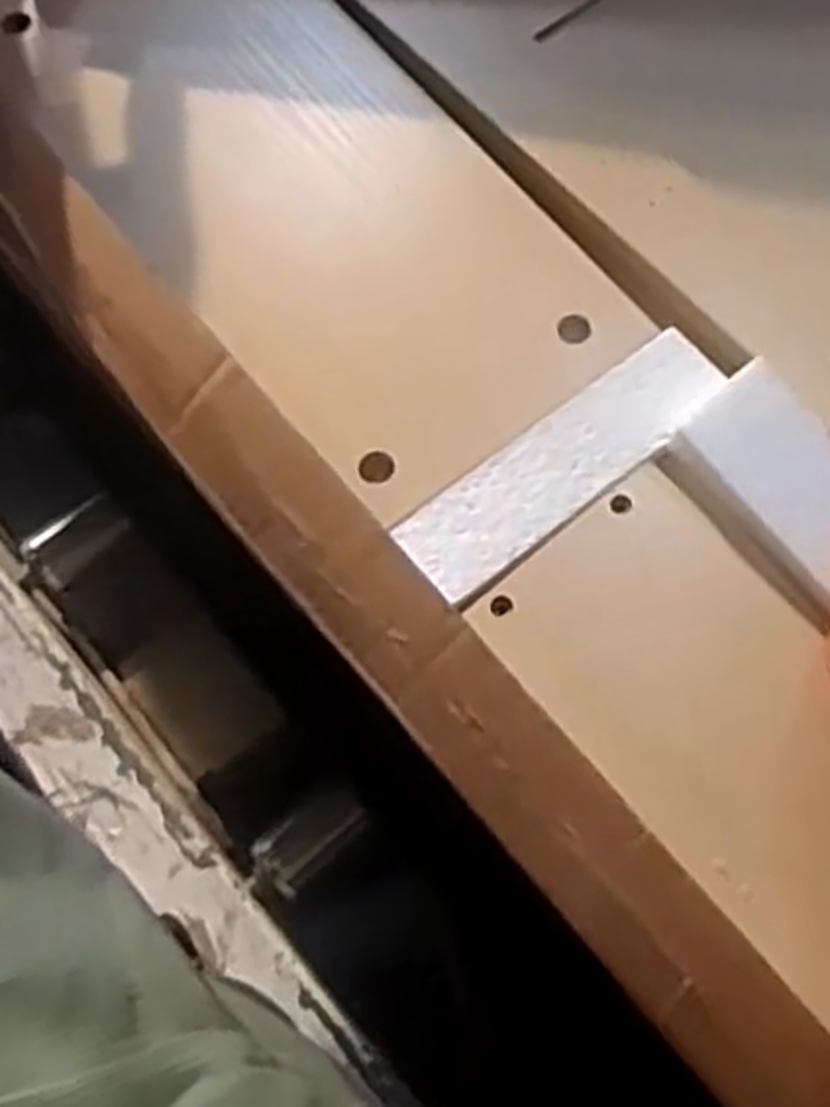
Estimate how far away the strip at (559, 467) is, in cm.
47.6
